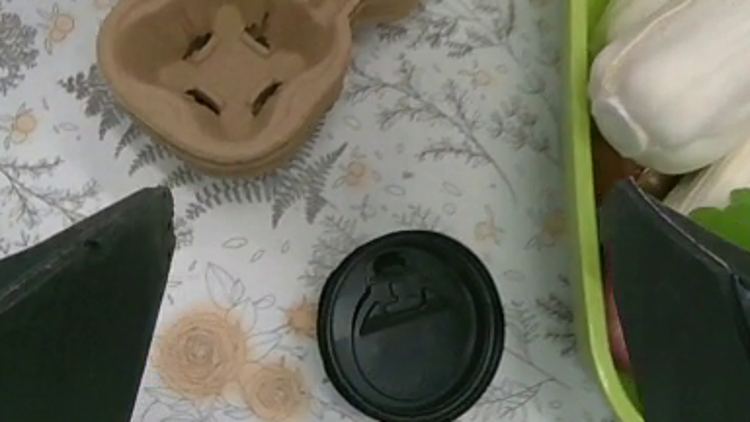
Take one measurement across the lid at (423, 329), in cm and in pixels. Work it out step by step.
Physical span ≈ 9.2 cm
Edges: (317, 329), (502, 329)
Span in the image = 502 − 317 = 185 px
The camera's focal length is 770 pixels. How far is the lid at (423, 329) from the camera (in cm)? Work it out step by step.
Depth = focal length × physical span / span in the image = 770 × 9.2 / 185 = 38.3 cm
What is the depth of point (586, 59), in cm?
37.8
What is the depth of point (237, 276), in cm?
39.9
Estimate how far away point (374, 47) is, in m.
0.450
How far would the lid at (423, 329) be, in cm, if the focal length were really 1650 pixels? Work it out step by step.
Depth = focal length × physical span / span in the image = 1650 × 9.2 / 185 = 82.1 cm
